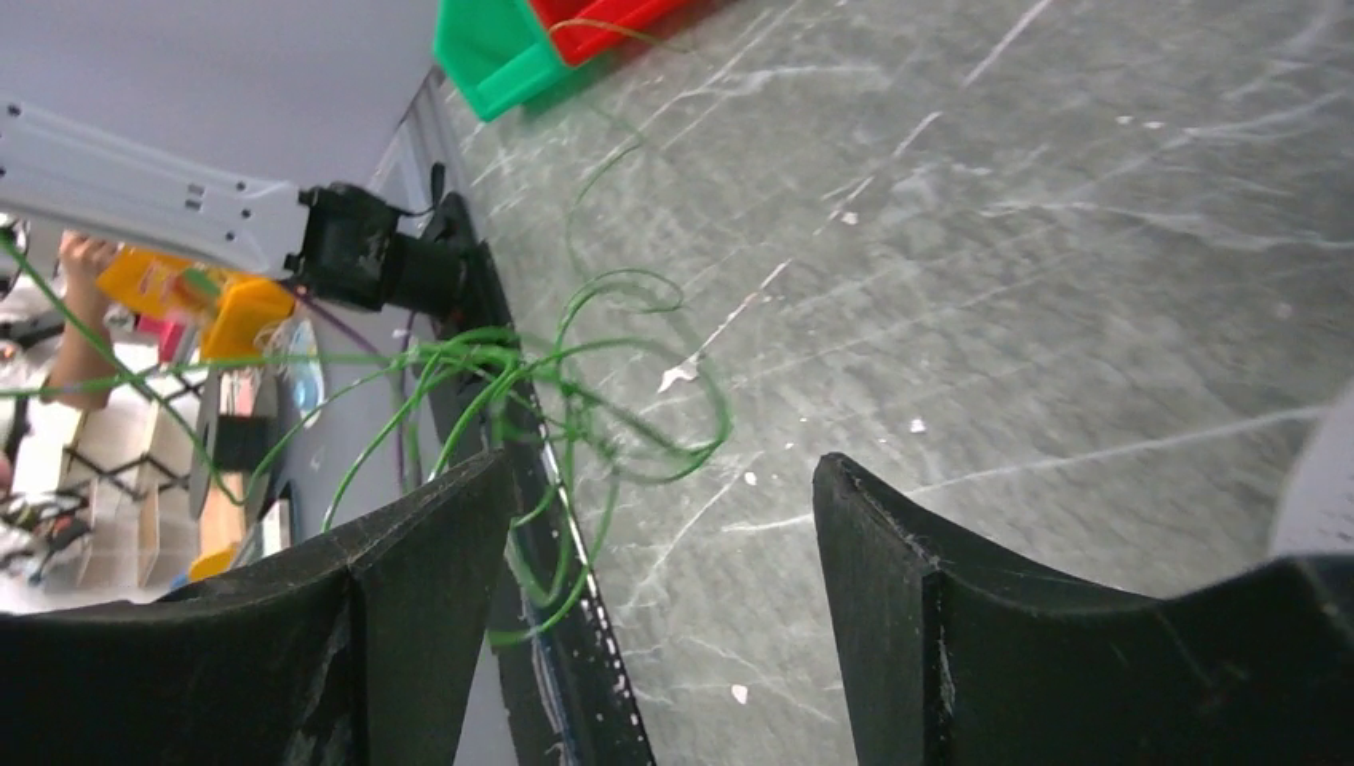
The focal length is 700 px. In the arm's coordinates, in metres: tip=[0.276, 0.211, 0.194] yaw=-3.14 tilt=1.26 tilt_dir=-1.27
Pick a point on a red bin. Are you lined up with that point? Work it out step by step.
Red bin: pixel (580, 40)
Spot straight below the gripper: (987, 516)
Error right in the image ~ -0.227 m
Error up in the image ~ 0.340 m
Image right, in the arm's axes = (cos(yaw), sin(yaw)) = (cos(-3.14), sin(-3.14)) = (-1.000, -0.002)
Image up, in the arm's axes = (-sin(yaw), cos(yaw)) = (0.002, -1.000)
Move = error right * image right + error up * image up = -0.227 * (-1.000, -0.002) + 0.340 * (0.002, -1.000) = (0.228, -0.340) m
Target = tip + move = (0.276, 0.211) + (0.228, -0.340) = (0.504, -0.129) m
Distance to move = sqrt(0.228**2 + (-0.340)**2) = 0.409 m
Lined up (within 0.02 m)? 0.409 >= 0.02, so no
